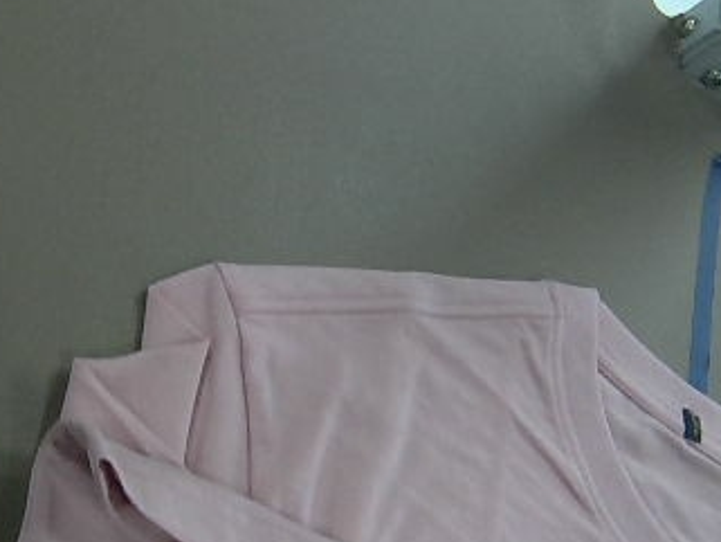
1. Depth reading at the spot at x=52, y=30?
11.9 in
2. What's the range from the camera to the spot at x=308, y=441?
11.6 in
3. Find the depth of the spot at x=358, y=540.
11.5 in
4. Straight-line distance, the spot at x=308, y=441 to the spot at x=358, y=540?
1.2 in
